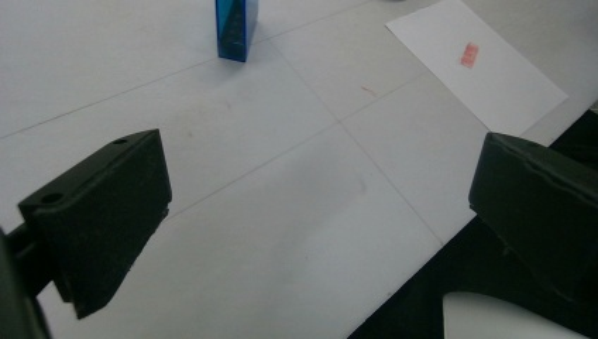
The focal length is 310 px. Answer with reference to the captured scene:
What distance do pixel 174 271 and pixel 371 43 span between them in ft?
0.761

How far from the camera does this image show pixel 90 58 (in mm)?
206

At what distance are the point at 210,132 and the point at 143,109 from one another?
4.6 cm

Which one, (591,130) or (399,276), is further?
(591,130)

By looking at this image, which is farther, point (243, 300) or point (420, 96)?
point (420, 96)

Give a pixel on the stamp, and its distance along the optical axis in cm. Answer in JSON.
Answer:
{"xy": [236, 27], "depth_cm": 20.4}

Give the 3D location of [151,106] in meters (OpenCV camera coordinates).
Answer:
(-0.096, -0.041, 0.199)

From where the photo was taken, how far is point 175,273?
0.518 ft

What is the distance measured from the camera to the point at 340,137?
21.4 cm

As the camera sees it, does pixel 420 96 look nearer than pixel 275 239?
No

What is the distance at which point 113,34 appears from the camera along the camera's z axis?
218mm

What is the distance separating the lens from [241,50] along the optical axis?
22.0cm

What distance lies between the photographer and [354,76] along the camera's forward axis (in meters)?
0.243

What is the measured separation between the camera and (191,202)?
6.91 inches

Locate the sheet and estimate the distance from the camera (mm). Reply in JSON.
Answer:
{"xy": [480, 67], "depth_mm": 276}

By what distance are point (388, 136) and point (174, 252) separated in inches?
6.30

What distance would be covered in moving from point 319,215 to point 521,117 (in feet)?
0.661

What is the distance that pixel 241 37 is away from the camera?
0.211 metres

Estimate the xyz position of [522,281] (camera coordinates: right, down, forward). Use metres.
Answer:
(0.153, 0.077, 0.208)
